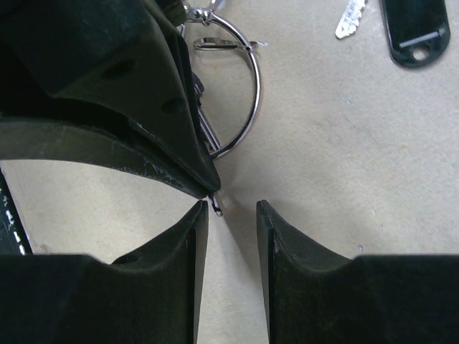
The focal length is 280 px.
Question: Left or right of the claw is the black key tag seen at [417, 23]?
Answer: Right

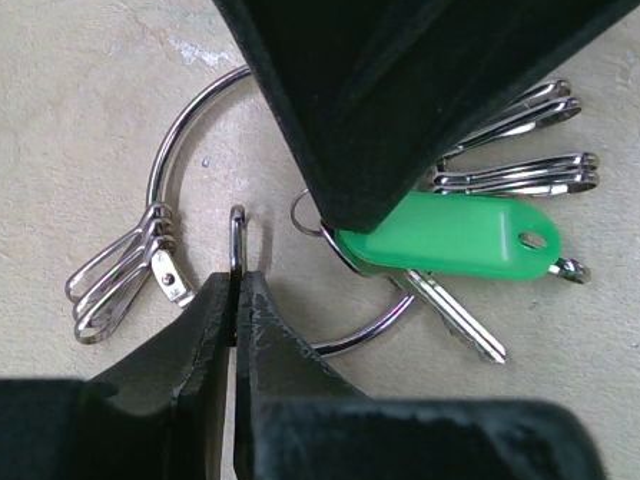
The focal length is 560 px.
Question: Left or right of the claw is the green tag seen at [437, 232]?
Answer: Right

